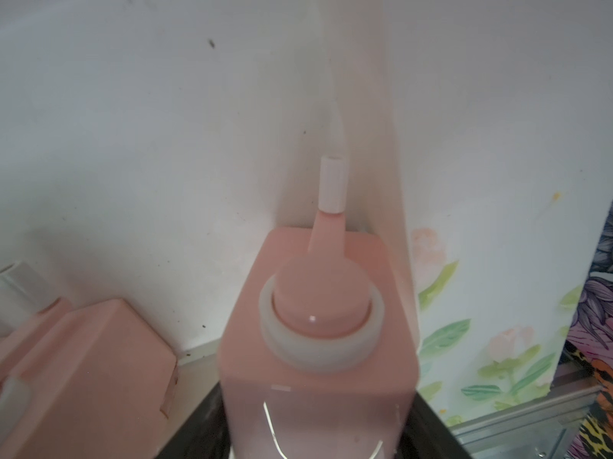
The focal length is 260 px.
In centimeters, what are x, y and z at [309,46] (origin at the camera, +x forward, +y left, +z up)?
(9.8, -0.1, 6.3)

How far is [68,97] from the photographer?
97 mm

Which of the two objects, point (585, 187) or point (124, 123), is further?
point (585, 187)

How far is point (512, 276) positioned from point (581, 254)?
4.9 cm

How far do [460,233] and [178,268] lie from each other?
0.160 meters

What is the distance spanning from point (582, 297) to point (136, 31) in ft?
1.338

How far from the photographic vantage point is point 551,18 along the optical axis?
107mm

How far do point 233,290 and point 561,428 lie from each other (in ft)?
1.460

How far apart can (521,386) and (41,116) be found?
1.284 ft

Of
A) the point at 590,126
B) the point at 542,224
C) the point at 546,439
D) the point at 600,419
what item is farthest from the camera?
the point at 546,439

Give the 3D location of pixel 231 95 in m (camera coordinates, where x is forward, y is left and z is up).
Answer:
(0.103, 0.029, 0.048)

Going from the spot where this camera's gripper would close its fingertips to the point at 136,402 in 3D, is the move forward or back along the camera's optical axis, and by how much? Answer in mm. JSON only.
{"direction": "forward", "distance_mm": 31}

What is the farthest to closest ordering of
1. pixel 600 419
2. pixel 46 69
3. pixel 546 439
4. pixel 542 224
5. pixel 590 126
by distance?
pixel 546 439
pixel 600 419
pixel 542 224
pixel 590 126
pixel 46 69

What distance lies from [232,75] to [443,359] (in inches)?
9.29

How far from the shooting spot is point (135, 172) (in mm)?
111

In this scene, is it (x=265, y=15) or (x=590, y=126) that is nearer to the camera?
(x=265, y=15)

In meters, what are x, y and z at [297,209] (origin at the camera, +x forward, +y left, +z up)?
(0.128, 0.004, 0.009)

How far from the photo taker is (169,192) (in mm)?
116

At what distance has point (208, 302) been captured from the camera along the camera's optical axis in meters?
0.147

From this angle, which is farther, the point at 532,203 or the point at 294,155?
the point at 532,203

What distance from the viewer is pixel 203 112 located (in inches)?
4.10

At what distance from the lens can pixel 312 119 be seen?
110 mm

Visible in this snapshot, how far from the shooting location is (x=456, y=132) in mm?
123

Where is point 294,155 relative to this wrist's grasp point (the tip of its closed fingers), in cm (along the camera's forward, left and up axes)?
(2.2, 0.8, 8.4)

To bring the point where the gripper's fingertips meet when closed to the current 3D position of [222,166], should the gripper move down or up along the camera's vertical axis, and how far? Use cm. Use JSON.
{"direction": "up", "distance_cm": 7.9}

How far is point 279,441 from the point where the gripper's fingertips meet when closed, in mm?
25

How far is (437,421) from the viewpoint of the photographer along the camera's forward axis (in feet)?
0.222
